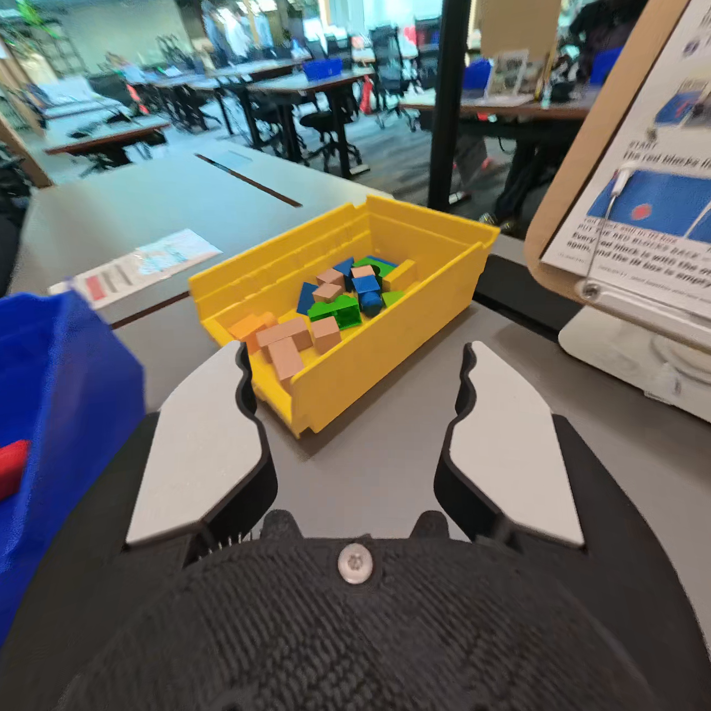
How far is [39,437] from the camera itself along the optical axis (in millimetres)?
147

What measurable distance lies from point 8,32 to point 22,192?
3.972m

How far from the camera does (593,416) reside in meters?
0.277

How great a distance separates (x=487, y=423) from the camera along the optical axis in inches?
3.22

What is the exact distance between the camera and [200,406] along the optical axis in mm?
87

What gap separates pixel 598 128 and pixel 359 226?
0.288m

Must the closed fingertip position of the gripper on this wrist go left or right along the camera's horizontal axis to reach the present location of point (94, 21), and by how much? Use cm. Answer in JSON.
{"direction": "left", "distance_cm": 368.3}

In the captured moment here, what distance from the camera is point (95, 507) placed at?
0.203 feet

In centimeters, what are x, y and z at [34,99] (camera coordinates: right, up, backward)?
(-389.5, 311.6, -362.5)

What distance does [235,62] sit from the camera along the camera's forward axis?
432.6 centimetres

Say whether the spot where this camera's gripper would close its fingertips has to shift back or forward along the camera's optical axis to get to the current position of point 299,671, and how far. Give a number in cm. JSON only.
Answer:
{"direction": "back", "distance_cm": 10.6}

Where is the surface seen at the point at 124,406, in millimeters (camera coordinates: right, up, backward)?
(-186, -41, -239)

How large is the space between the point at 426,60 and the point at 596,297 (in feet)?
15.078

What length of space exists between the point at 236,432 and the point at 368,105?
6.199 m

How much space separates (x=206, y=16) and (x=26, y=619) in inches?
280.08

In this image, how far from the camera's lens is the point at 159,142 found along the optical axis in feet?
7.109

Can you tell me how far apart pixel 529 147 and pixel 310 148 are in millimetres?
2915

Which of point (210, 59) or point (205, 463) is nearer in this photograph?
point (205, 463)

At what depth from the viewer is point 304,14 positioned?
4829mm

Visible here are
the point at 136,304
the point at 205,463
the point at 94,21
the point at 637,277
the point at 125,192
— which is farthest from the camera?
the point at 94,21

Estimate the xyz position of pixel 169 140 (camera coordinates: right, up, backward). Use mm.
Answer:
(-3041, 3513, -4866)

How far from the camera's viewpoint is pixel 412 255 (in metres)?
0.429

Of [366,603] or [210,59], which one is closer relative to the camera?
[366,603]

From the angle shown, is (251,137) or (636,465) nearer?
(636,465)

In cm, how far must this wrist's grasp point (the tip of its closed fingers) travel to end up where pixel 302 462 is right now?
17.9

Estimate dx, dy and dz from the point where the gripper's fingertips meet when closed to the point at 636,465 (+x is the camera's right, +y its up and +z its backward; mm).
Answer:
(229, -97, -99)

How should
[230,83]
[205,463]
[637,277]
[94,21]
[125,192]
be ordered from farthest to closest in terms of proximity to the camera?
[94,21] → [230,83] → [125,192] → [637,277] → [205,463]
